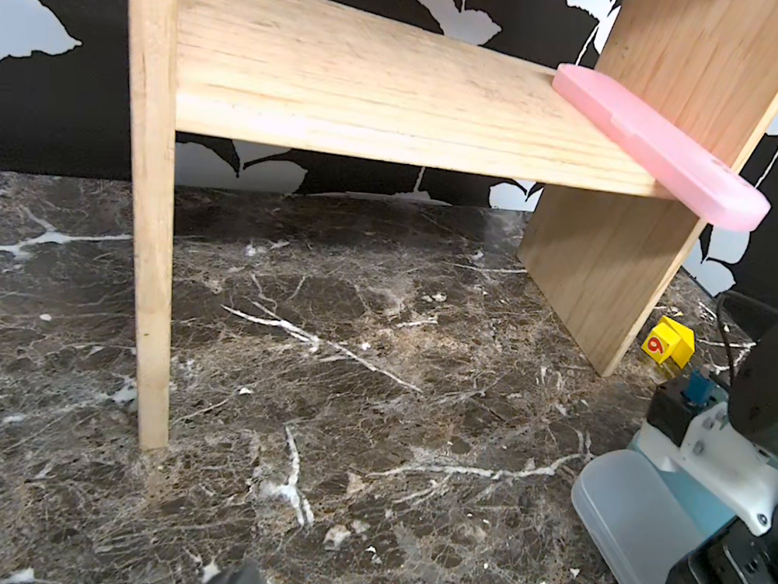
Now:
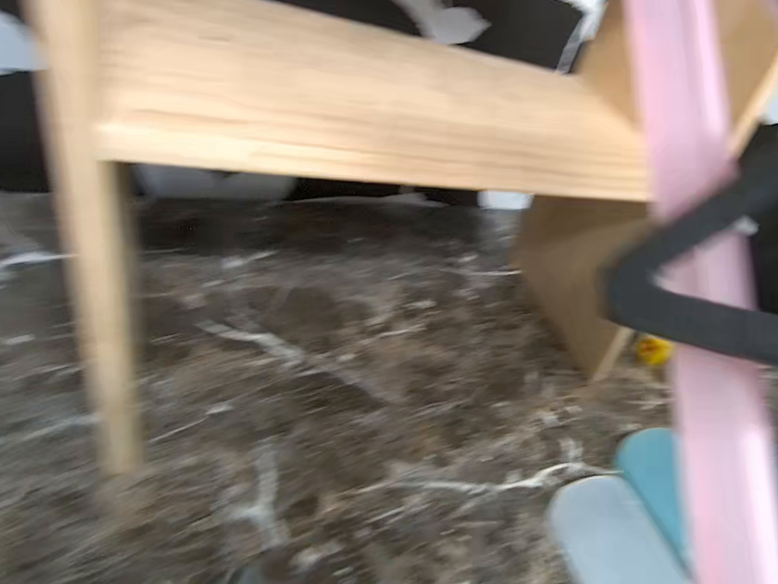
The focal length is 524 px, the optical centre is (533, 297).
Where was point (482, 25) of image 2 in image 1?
[494, 28]
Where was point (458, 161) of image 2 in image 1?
[495, 149]
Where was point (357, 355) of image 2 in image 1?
[375, 344]
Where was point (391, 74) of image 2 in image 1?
[425, 67]
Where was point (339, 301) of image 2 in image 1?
[356, 291]
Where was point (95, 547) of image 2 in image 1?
[132, 518]
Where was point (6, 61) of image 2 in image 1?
[33, 43]
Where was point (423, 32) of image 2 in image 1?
[446, 31]
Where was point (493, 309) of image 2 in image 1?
[504, 305]
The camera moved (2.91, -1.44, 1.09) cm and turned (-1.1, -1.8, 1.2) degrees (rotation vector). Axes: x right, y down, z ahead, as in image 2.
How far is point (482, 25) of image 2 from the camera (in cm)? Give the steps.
Same point in image 1: (494, 28)
Lens distortion: small, but non-square pixels can throw off triangulation
Depth by eye ≈ 59.8 cm
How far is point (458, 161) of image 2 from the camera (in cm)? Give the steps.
Same point in image 1: (495, 149)
Lens distortion: small, but non-square pixels can throw off triangulation
Depth by eye ≈ 29.2 cm
